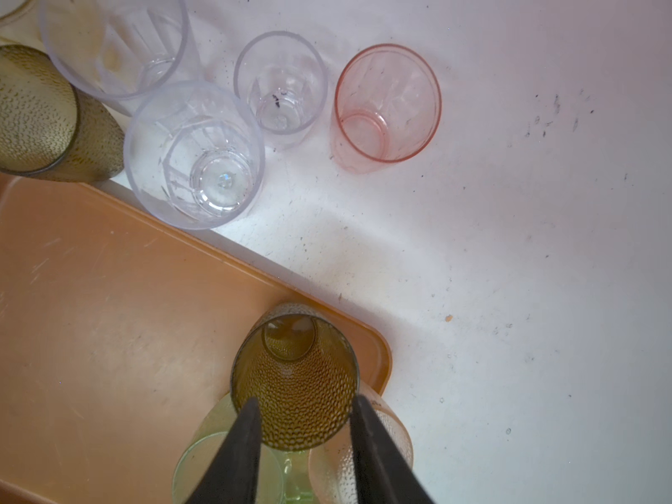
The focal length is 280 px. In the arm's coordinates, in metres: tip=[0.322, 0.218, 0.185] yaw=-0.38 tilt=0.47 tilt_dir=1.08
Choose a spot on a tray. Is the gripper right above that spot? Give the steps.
Tray: pixel (92, 319)
Going straight down, the gripper lands at: (288, 308)
Error right in the picture ~ -0.173 m
Error up in the picture ~ -0.006 m
Picture right, in the arm's axes = (cos(yaw), sin(yaw)) = (cos(-0.38), sin(-0.38)) = (0.929, -0.371)
Picture up, in the arm's axes = (-sin(yaw), cos(yaw)) = (0.371, 0.929)
Move = error right * picture right + error up * picture up = -0.173 * (0.929, -0.371) + (-0.006) * (0.371, 0.929) = (-0.163, 0.059) m
Target = tip + move = (0.322, 0.218) + (-0.163, 0.059) = (0.159, 0.277) m
Distance to move = sqrt((-0.163)**2 + 0.059**2) = 0.173 m
Lined up (within 0.02 m)? 0.173 >= 0.02, so no
